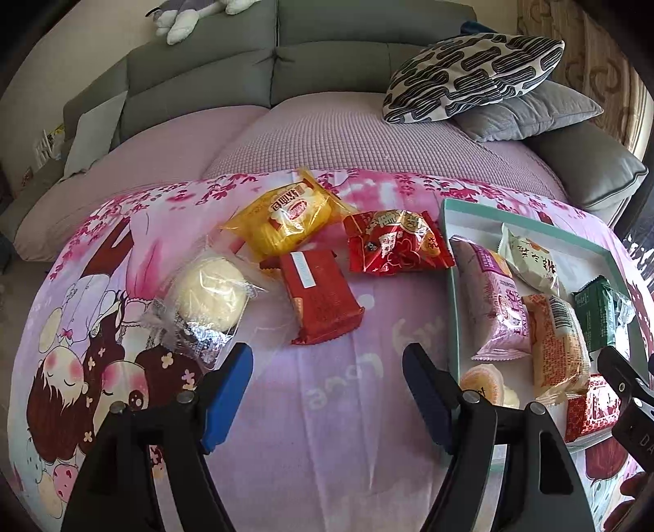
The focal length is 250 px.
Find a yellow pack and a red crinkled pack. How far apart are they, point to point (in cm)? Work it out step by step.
Yellow pack: pixel (286, 217), depth ≈ 20.1 cm
Red crinkled pack: pixel (397, 242), depth ≈ 18.9 cm
Difference across the image ≈ 9.0 cm
Depth difference = 20.1 - 18.9 = 1.2 cm
Total distance = √(difference across the image² + depth difference²) = √(9.0² + 1.2²) = 9.1 cm
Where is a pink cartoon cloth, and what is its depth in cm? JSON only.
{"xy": [327, 409], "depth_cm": 14.5}
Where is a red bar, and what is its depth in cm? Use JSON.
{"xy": [319, 299], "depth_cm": 16.6}
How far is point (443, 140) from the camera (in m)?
0.35
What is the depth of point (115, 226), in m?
0.27
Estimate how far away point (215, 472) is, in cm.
11.8
